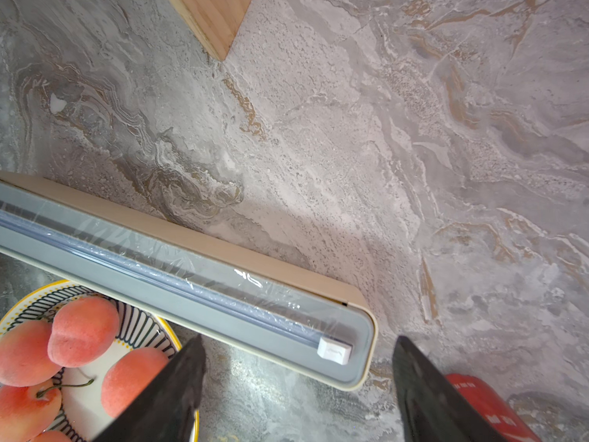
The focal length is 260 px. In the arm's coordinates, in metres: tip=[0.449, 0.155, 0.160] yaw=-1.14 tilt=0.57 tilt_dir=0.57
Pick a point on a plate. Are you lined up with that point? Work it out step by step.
Plate: pixel (81, 419)
Where the gripper would land: (307, 295)
Gap right in the picture ≈ -0.218 m
Gap up in the picture ≈ -0.129 m
Picture right, in the arm's axes = (cos(yaw), sin(yaw)) = (cos(-1.14), sin(-1.14)) = (0.418, -0.909)
Picture up, in the arm's axes = (-sin(yaw), cos(yaw)) = (0.909, 0.418)
Move = gap right * picture right + gap up * picture up = -0.218 * (0.418, -0.909) + (-0.129) * (0.909, 0.418) = (-0.208, 0.144) m
New position = tip + move = (0.449, 0.155) + (-0.208, 0.144) = (0.241, 0.299) m
Distance to move = sqrt((-0.208)^2 + 0.144^2) = 0.253 m
Lined up (within 0.02 m)? 0.253 >= 0.02, so no
